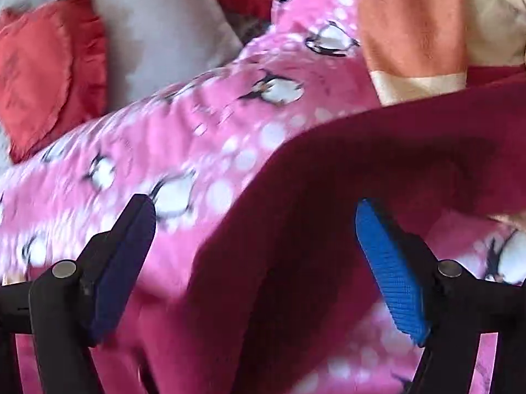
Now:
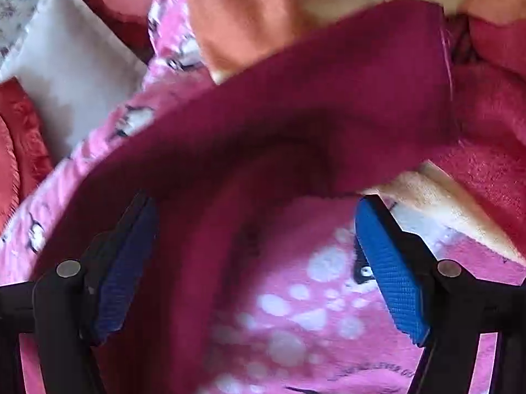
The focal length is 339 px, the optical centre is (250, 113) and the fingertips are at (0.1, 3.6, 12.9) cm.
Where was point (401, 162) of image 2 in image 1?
out of view
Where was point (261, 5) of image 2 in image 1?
[436, 28]
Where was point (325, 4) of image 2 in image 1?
[480, 46]
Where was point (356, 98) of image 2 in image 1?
[508, 143]
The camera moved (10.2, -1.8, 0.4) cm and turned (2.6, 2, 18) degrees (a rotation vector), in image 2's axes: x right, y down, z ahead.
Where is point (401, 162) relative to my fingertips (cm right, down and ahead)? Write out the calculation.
In image 1: out of view, so can't triangulate
Estimated depth ≈ 14.6 cm
Right of the camera ≈ 7.0 cm
Down from the camera ≈ 2.3 cm
From the fingertips = (right, down, depth) - fingertips = (7.0, 2.3, 14.6) - (0.1, 3.6, 12.9) = (6.9, -1.3, 1.7) cm
Would closing now pinch that exact spot? no
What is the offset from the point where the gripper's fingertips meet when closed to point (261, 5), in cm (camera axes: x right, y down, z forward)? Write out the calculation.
In image 1: (436, 28)
Lens distortion: too large to triangulate
Estimated depth ≈ 23.6 cm
Right of the camera ≈ 0.8 cm
Down from the camera ≈ -7.8 cm
From the fingertips = (right, down, depth) - fingertips = (0.8, -7.8, 23.6) - (0.1, 3.6, 12.9) = (0.7, -11.4, 10.7) cm
Would closing now pinch that exact spot? no
